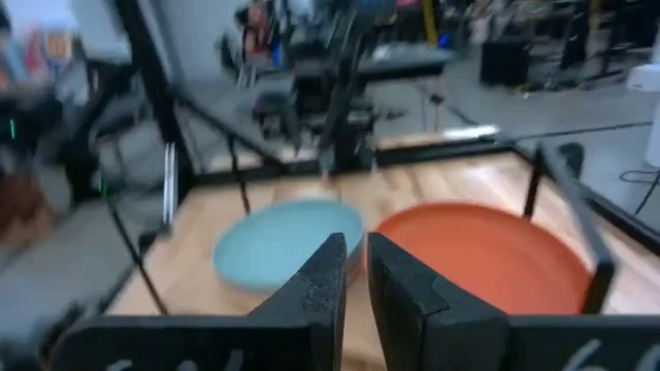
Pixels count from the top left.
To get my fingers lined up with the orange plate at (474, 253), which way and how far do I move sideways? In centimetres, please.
Right 15.2 cm.

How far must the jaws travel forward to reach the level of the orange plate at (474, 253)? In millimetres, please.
~224 mm.

